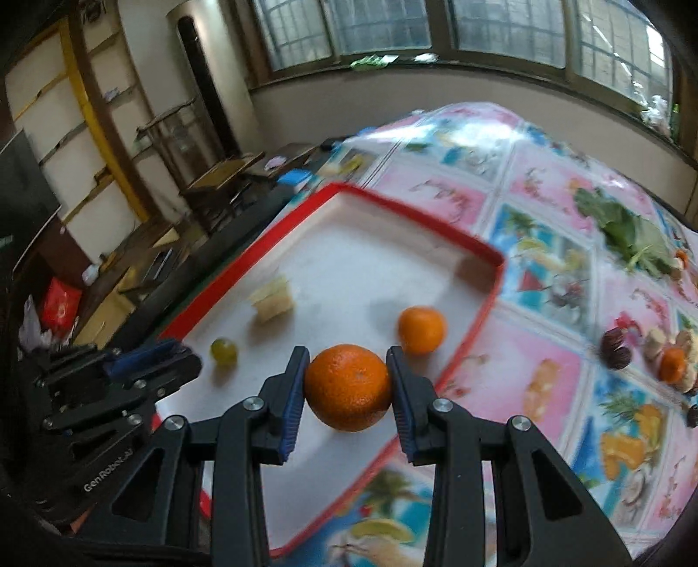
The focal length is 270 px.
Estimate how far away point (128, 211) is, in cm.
134.1
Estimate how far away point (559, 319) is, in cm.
17.4
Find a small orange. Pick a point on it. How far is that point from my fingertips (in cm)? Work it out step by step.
Where the fingertips would meet: pixel (348, 361), depth ≈ 12.9 cm
Small orange: pixel (422, 327), depth ≈ 16.5 cm
Ahead = object depth - fingertip depth = 16.5 - 12.9 = 3.6 cm
Right of the fingertips ≈ 4.8 cm
Down from the fingertips ≈ -1.1 cm
Distance = sqrt(ahead^2 + right^2 + down^2) = sqrt(3.6^2 + 4.8^2 + (-1.1)^2) = 6.1 cm
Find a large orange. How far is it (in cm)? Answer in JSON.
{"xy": [347, 380], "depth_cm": 9.0}
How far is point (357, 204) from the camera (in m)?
0.278
